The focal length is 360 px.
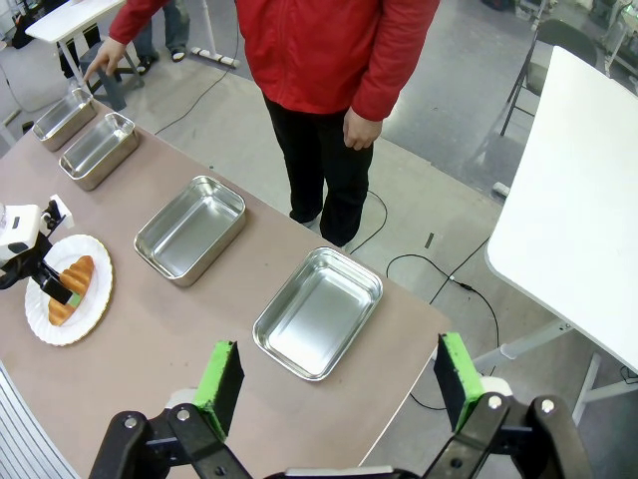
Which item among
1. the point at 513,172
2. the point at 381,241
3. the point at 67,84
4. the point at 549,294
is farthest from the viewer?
the point at 67,84

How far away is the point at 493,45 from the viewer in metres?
2.523

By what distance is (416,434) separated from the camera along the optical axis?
124.3cm

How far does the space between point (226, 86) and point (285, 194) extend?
102.6 centimetres

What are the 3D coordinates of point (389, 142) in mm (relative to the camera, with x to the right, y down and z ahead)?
(388, -582, 1929)

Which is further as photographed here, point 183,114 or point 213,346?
point 183,114

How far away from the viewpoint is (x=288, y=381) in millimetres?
507

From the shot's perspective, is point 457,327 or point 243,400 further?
point 457,327

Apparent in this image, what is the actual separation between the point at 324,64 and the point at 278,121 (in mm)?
439

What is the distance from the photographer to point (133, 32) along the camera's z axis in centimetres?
66.0

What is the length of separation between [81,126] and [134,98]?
67.98 inches

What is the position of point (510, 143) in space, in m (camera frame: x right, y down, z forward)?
(1.183, -0.639, 1.951)

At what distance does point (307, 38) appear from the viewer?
606mm

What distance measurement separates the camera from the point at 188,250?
0.607 m

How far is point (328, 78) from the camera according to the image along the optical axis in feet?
2.275

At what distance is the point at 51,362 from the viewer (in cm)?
50.0

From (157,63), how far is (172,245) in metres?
2.497

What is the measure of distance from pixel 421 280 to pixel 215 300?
3.769 feet

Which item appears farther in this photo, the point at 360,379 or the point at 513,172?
the point at 513,172

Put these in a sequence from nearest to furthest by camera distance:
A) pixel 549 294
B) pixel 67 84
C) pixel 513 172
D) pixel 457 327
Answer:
pixel 549 294
pixel 457 327
pixel 513 172
pixel 67 84

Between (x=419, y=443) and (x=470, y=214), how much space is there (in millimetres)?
1110

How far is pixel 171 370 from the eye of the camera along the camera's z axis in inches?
20.03

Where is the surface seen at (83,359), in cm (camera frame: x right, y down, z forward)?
(-40.9, 19.5, 50.7)
